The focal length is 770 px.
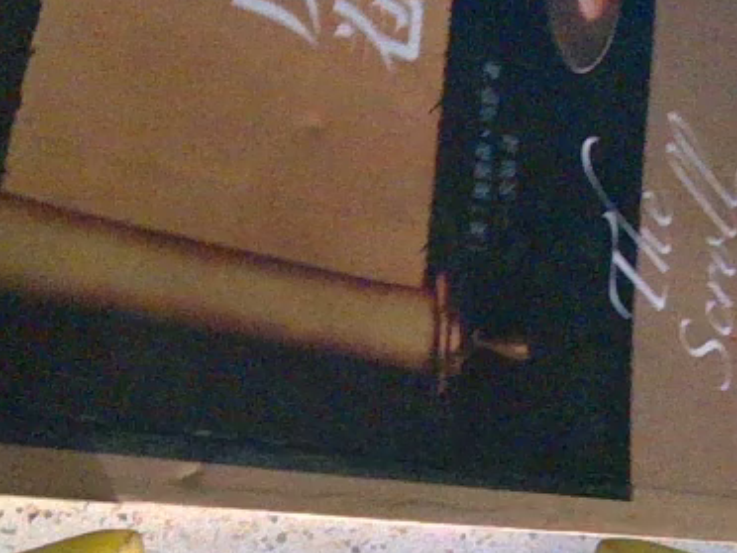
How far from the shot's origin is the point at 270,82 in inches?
4.02

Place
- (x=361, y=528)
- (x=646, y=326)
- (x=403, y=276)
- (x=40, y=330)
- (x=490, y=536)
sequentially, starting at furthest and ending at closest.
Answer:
(x=490, y=536)
(x=361, y=528)
(x=646, y=326)
(x=403, y=276)
(x=40, y=330)

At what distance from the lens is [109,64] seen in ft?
0.305

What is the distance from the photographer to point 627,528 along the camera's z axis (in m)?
0.126

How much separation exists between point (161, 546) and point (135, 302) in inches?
6.72

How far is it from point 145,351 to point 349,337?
0.089ft

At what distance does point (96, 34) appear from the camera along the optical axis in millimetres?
93

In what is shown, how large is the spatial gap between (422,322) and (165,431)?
0.038 m

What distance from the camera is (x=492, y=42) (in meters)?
0.123

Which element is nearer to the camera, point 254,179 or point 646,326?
point 254,179

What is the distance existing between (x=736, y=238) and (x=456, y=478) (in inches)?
2.96

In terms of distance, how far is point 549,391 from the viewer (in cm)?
11.9

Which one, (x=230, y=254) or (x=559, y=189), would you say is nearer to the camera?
(x=230, y=254)

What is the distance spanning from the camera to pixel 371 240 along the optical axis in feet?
0.351

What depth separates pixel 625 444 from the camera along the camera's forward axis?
12.5cm

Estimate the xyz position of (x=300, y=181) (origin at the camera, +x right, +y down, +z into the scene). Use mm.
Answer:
(-9, -13, 103)

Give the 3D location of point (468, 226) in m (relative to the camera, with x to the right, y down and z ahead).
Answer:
(0.015, -0.007, 0.116)

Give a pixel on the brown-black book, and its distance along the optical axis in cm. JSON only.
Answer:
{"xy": [319, 157], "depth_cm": 10.5}
